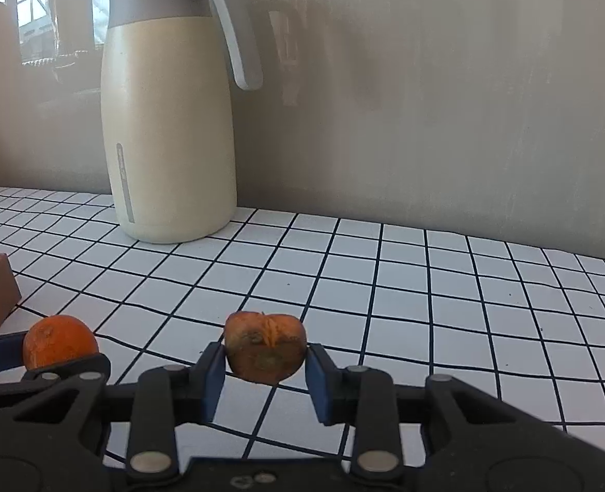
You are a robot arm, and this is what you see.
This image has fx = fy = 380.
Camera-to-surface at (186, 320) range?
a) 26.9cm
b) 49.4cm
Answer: a)
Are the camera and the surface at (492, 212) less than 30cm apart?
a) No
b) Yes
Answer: a)
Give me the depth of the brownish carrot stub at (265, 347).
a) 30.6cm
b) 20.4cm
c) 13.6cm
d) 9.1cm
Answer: c)
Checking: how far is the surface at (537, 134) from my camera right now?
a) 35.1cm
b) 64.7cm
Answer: a)
